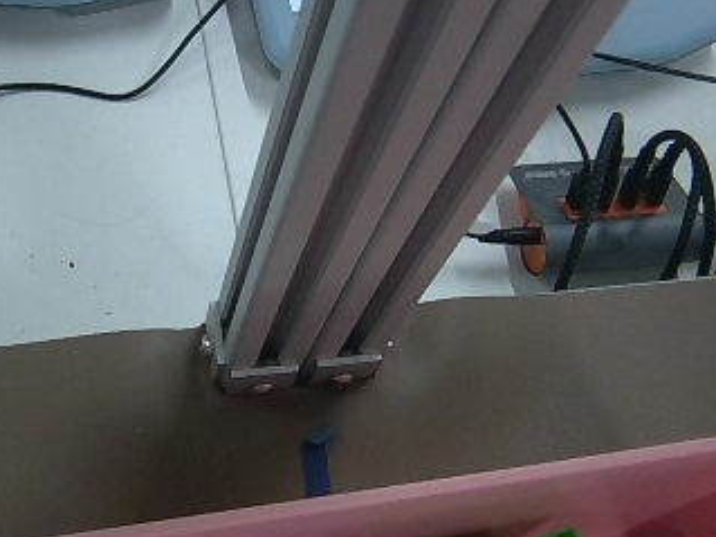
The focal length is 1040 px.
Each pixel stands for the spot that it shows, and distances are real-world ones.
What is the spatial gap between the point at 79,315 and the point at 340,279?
0.236 m

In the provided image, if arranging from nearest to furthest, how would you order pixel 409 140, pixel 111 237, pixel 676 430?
pixel 409 140 < pixel 676 430 < pixel 111 237

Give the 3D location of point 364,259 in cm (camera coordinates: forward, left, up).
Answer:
(32.4, -0.2, 0.3)

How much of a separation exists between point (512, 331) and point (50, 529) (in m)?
0.206

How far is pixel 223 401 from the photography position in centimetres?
40.6

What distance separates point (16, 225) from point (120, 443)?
0.633 feet

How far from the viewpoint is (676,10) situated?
0.659 meters

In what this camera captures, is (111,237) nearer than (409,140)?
No

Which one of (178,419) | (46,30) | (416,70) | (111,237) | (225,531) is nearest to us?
(416,70)

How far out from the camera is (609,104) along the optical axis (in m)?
0.655

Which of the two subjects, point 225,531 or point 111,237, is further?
point 111,237

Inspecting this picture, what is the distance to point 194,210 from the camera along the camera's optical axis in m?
0.563

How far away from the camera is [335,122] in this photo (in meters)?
0.245

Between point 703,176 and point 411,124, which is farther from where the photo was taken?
point 703,176

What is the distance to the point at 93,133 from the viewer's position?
0.571 m

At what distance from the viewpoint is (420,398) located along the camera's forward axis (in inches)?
16.79

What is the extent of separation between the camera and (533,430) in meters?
0.433

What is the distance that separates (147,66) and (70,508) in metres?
0.304

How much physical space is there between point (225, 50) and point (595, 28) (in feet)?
1.356

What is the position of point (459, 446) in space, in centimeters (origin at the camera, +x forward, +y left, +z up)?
(42.2, -4.0, -7.1)

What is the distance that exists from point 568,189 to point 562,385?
0.168 meters

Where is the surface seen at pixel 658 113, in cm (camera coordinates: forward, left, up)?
(66.2, -18.1, 9.4)

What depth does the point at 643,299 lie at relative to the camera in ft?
1.552
